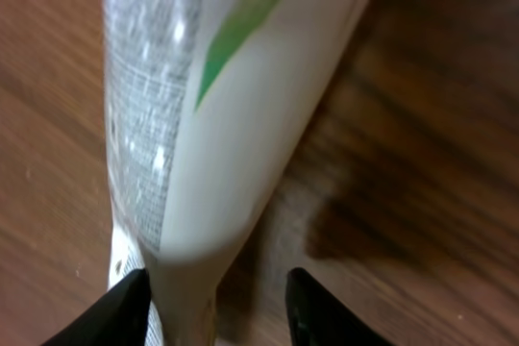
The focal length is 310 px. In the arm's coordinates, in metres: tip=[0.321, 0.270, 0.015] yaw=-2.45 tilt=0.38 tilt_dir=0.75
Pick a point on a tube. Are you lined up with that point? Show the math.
Tube: at (222, 63)
Spot straight below the gripper: (217, 286)
Offset right in the picture ≈ 0.002 m
Offset up in the picture ≈ 0.065 m
Picture right, in the arm's axes = (cos(yaw), sin(yaw)) = (cos(-2.45), sin(-2.45)) = (-0.770, -0.638)
Picture up, in the arm's axes = (-sin(yaw), cos(yaw)) = (0.638, -0.770)
Move = offset right · picture right + offset up · picture up = 0.002 · (-0.770, -0.638) + 0.065 · (0.638, -0.770) = (0.040, -0.051) m
Target = tip + move = (0.321, 0.270) + (0.040, -0.051) = (0.361, 0.219) m
Distance to move = √(0.040² + (-0.051)²) = 0.065 m
Lined up (within 0.02 m)? 0.065 ≥ 0.02, so no
